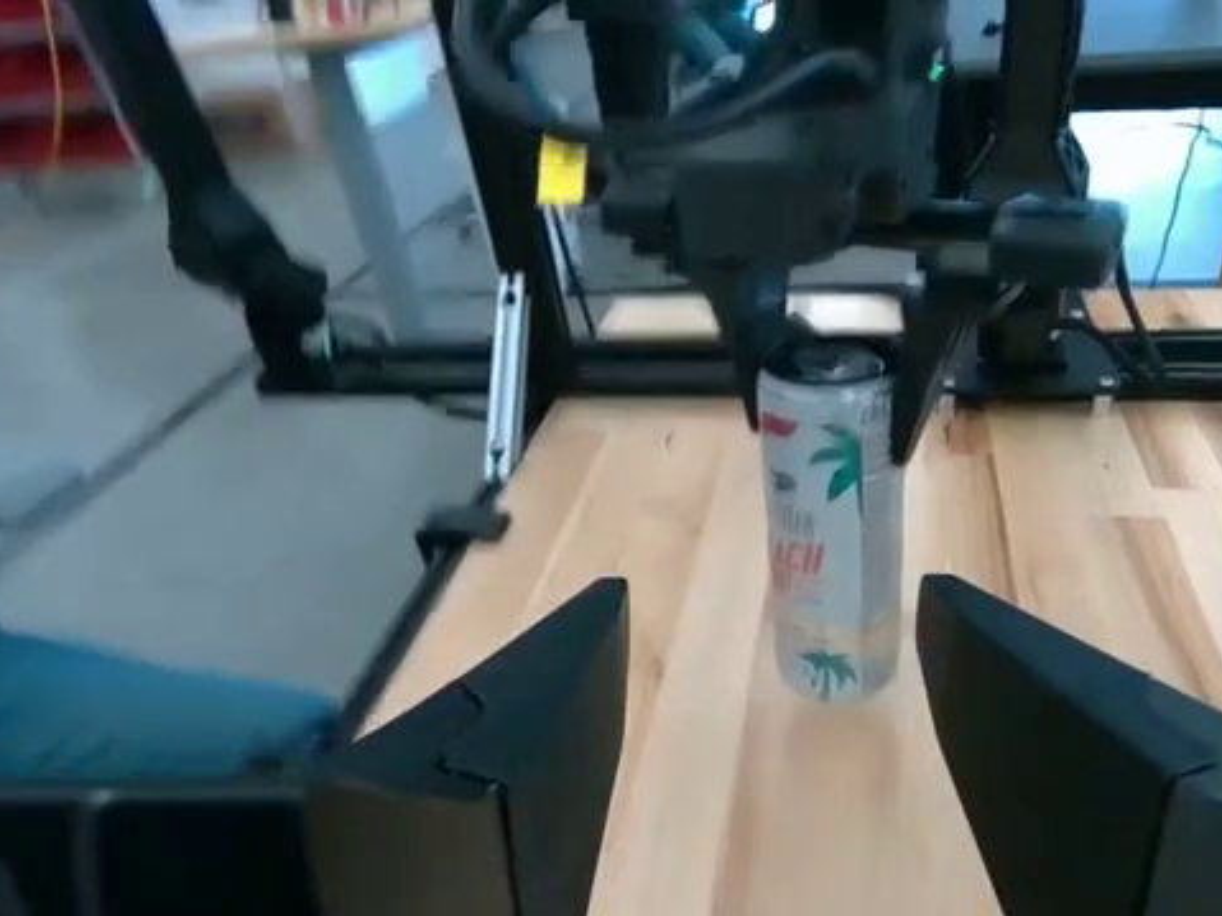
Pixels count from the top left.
**Verify: width of the can seen at column 827, row 549 > 2.5 centimeters? Return a boolean.**
True

